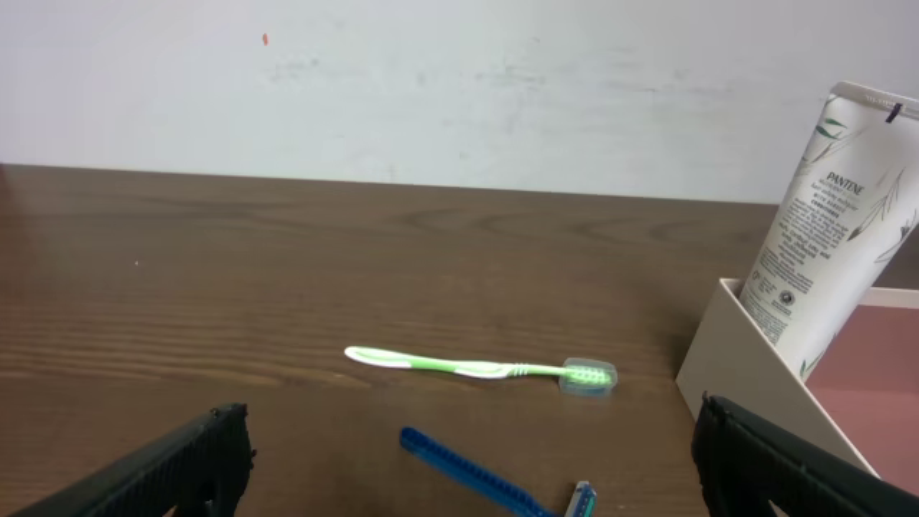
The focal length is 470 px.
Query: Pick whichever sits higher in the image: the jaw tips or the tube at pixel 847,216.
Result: the tube at pixel 847,216
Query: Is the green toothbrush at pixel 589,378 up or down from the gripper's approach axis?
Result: down
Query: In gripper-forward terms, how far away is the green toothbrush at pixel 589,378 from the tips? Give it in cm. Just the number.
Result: 17.7
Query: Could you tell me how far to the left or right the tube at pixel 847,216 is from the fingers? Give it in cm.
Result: right 17.7
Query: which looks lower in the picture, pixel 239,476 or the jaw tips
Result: pixel 239,476
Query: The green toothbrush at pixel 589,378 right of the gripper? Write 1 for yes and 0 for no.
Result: 1
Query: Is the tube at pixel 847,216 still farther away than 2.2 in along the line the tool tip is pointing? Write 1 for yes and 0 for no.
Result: 1
